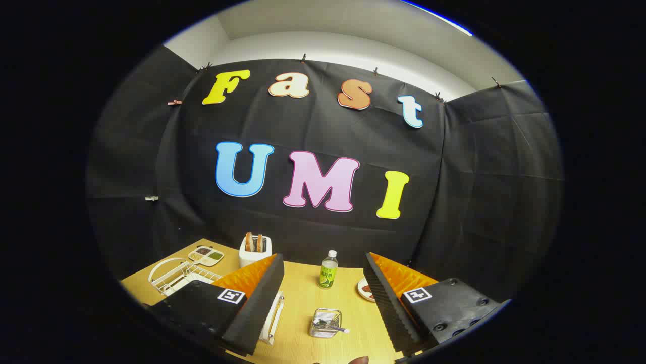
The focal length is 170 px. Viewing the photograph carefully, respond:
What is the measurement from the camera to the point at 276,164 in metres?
0.797

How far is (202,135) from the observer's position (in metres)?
0.725

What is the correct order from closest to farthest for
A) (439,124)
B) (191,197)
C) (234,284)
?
1. (234,284)
2. (191,197)
3. (439,124)

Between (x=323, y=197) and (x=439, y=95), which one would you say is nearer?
(x=323, y=197)

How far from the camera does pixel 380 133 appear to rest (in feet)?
2.828

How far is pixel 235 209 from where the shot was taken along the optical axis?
78.4cm

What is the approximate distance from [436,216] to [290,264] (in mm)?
961

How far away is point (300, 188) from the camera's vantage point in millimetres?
818

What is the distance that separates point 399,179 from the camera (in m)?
0.895

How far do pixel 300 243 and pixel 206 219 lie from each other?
1.934 ft

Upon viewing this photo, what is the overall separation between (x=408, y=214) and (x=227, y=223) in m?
1.069

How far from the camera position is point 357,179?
858mm

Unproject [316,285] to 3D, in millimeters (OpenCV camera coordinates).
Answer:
(-47, 468, 586)

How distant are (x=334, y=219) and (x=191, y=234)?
93.5cm

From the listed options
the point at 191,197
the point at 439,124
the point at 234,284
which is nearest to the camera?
the point at 234,284

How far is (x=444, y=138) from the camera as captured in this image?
93.6cm

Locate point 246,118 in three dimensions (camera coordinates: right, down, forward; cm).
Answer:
(-45.2, -45.0, 76.1)

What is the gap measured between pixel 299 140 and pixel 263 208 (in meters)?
0.443

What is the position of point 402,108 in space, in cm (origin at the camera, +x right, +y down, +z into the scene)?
(49.1, -60.0, 87.8)

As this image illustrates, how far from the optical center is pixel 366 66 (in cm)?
85.5

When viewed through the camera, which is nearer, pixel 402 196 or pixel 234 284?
pixel 234 284

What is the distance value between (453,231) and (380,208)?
54.3 cm

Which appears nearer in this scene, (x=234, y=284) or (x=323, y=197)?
(x=234, y=284)
